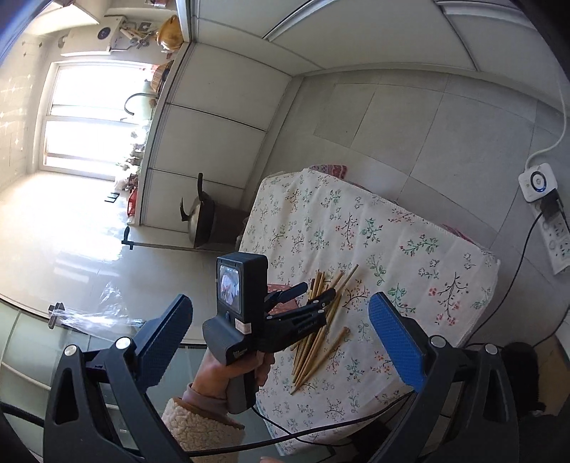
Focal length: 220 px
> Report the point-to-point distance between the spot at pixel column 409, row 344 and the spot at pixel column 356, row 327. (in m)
About 0.265m.
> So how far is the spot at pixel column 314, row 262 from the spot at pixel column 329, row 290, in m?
About 0.118m.
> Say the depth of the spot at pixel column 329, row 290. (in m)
About 0.306m.
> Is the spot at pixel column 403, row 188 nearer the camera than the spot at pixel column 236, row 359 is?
No.
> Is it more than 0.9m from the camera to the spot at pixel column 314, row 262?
No.
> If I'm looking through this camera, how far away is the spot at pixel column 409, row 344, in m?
About 0.068m.
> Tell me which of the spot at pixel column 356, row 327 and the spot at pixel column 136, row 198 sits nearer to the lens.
The spot at pixel column 356, row 327.
